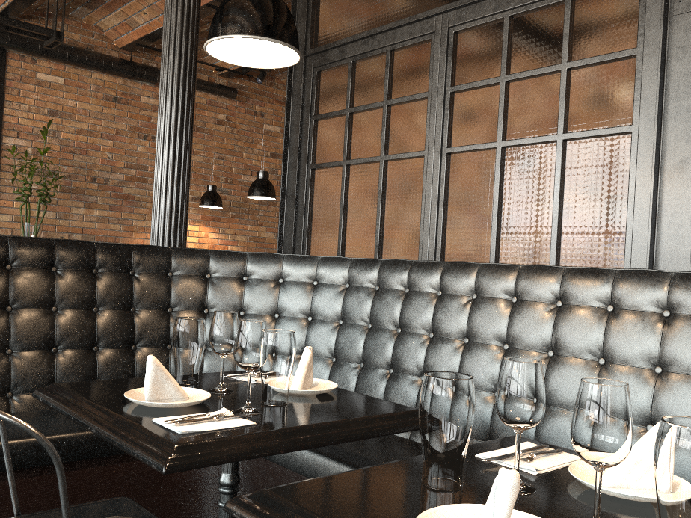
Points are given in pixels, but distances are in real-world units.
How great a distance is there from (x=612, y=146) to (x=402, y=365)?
3.99ft

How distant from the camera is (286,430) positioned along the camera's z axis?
1600 mm

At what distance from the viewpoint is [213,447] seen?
146 cm

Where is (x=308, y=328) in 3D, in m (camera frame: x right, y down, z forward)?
(-0.17, 0.33, 3.13)

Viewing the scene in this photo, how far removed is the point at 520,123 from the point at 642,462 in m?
1.99

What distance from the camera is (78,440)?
2.39 m

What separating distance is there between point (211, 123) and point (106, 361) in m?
5.86

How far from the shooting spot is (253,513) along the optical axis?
1114 millimetres

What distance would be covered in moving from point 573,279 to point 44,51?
6.35 meters

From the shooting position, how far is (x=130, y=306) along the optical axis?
307cm

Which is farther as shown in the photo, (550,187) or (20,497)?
(550,187)

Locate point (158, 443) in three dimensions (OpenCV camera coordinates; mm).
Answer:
(-409, 404, 1447)

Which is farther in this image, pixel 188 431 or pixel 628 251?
pixel 628 251

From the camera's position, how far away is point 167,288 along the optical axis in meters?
3.17

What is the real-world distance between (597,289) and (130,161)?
21.4 ft

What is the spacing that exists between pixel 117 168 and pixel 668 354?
267 inches

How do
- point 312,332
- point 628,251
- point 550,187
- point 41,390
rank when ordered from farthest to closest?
point 312,332
point 550,187
point 628,251
point 41,390

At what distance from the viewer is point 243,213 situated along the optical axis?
344 inches

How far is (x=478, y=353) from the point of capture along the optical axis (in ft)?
8.06

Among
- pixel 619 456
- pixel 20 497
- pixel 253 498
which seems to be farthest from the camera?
pixel 20 497

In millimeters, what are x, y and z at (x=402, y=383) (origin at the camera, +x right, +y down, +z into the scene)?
(233, 505, 2691)

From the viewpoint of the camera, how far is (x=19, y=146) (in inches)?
271

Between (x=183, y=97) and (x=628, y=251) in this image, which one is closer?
(x=628, y=251)
